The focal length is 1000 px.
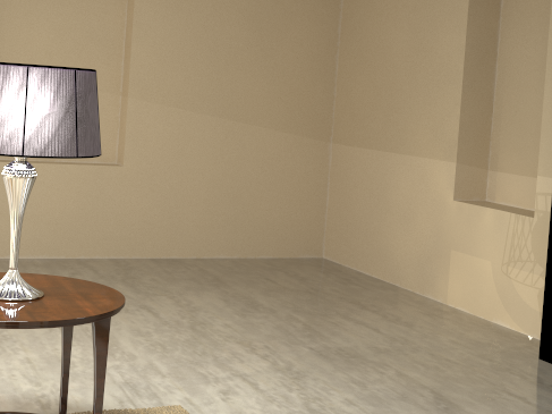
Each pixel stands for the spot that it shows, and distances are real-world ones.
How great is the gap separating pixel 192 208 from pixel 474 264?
2.02 meters

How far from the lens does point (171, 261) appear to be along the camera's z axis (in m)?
6.66

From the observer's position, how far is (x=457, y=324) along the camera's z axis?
5437 mm

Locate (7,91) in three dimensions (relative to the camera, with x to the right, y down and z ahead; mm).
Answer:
(-735, -315, 2702)

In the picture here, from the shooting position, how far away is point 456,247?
5870mm

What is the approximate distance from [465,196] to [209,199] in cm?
181

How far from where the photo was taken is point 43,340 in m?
4.44

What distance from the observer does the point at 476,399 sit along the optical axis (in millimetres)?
4101

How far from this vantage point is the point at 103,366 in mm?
2911

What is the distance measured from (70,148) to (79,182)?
371 cm

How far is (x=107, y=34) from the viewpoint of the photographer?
6524 millimetres

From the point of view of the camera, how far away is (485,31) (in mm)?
5845

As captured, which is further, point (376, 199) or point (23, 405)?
point (376, 199)

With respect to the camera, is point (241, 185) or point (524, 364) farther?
point (241, 185)

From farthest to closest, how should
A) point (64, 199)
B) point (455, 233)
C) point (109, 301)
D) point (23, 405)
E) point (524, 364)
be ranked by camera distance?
point (64, 199), point (455, 233), point (524, 364), point (23, 405), point (109, 301)

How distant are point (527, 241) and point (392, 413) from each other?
1.82 meters

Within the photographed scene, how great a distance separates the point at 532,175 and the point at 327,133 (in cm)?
190

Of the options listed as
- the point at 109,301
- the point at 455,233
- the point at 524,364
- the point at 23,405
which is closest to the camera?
the point at 109,301

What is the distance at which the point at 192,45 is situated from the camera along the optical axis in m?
6.64

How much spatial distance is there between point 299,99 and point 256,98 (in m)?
0.33

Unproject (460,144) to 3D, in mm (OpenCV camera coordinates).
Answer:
(1072, -365, 5869)

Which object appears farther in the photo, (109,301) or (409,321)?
(409,321)

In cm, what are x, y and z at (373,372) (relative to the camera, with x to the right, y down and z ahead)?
(41, 70, 437)
